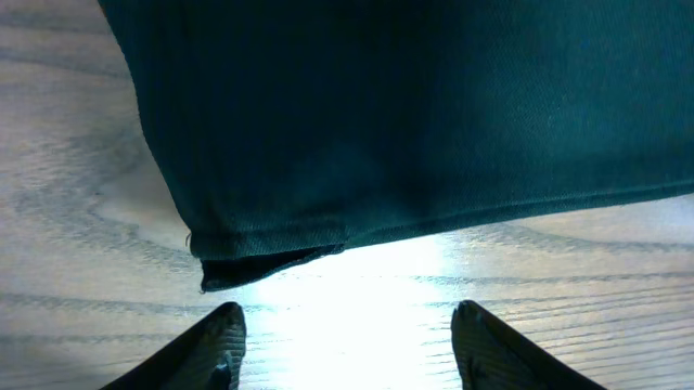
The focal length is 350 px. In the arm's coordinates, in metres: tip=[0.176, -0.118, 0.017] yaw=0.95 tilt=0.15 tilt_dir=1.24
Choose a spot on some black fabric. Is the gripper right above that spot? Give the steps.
Black fabric: pixel (362, 122)
Going straight down, the gripper lands at: (334, 259)
Error right in the image ≈ 0.009 m
Error up in the image ≈ 0.048 m
Image right, in the arm's axes = (cos(yaw), sin(yaw)) = (cos(0.95), sin(0.95)) = (0.582, 0.813)
Image up, in the arm's axes = (-sin(yaw), cos(yaw)) = (-0.813, 0.582)
Move = error right * image right + error up * image up = 0.009 * (0.582, 0.813) + 0.048 * (-0.813, 0.582) = (-0.034, 0.035) m
Goal = tip + move = (0.176, -0.118) + (-0.034, 0.035) = (0.142, -0.083) m
Distance to move = sqrt((-0.034)^2 + 0.035^2) = 0.049 m
Lined up (within 0.02 m)? 0.049 >= 0.02, so no
